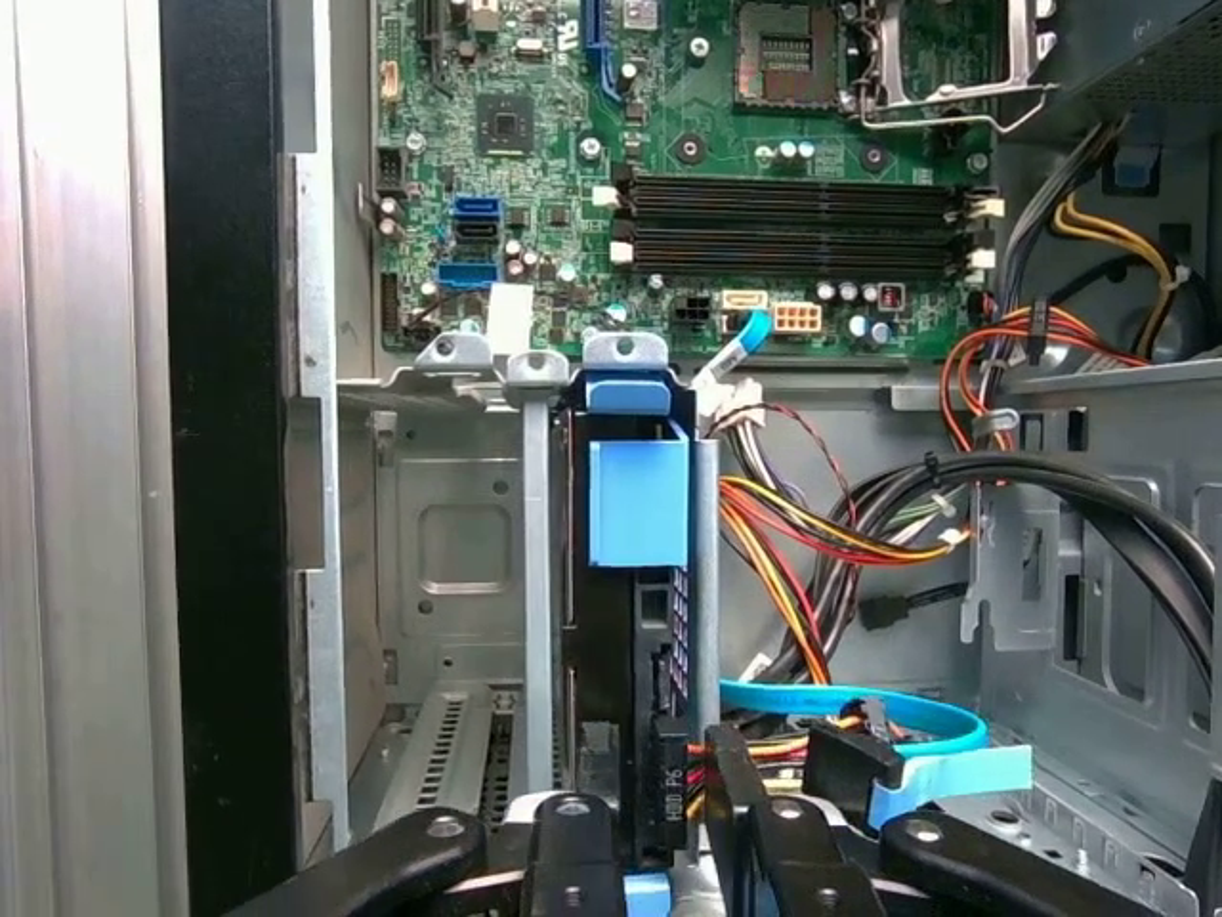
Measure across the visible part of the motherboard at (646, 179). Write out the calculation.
Real size ≈ 23.9 cm
Opposite edges: (375, 179), (986, 179)
Apparent size = 986 - 375 = 611 px
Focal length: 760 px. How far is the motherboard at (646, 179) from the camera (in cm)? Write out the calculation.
Distance from the camera = focal length × real size / apparent size = 760 × 23.9 / 611 = 29.7 cm
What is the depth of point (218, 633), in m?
0.13
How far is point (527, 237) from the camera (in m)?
0.29
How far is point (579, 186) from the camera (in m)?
0.29
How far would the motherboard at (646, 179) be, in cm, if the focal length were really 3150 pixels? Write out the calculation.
Distance from the camera = focal length × real size / apparent size = 3150 × 23.9 / 611 = 123.2 cm
